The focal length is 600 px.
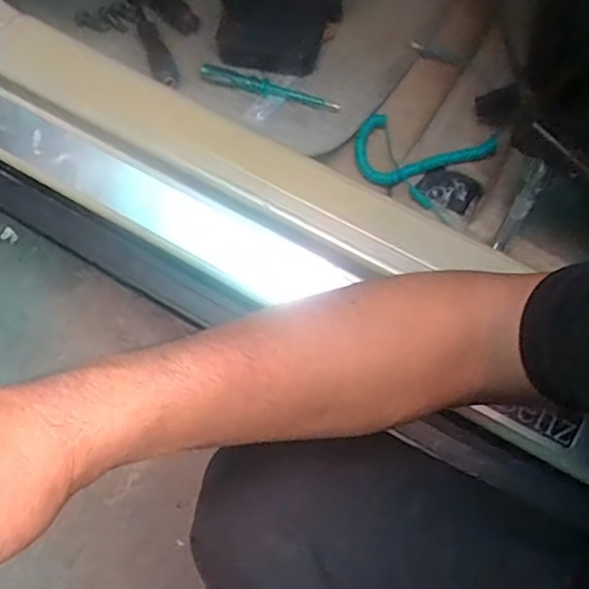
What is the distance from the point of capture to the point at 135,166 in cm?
47.0

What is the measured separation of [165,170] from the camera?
45.9 centimetres

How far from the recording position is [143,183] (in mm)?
478

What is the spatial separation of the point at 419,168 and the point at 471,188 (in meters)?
0.059

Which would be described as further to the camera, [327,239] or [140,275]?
[140,275]

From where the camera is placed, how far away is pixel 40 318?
2.638 ft

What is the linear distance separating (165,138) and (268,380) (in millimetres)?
252

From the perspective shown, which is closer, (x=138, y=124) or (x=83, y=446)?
(x=83, y=446)

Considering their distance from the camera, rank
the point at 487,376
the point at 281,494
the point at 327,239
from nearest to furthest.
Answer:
the point at 487,376 < the point at 281,494 < the point at 327,239

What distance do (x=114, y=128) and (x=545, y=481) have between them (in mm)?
420

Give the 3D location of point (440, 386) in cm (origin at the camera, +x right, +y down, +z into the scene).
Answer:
(8.1, 5.1, 32.9)

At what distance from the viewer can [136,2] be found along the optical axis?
0.635 m

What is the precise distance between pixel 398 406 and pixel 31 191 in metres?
0.386

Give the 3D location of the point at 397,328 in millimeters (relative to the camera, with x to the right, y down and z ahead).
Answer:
(54, 18, 311)

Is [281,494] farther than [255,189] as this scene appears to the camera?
No

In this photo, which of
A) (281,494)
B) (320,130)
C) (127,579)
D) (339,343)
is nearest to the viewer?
(339,343)

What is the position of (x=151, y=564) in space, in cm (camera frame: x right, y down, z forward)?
(-16.8, 31.6, 69.8)

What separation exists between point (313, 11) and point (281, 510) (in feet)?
1.663

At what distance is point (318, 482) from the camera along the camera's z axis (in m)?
0.405

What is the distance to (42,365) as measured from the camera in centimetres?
78.2

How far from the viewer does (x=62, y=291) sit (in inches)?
32.19

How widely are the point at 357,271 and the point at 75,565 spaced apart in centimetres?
50.3

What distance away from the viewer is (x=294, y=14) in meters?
0.643
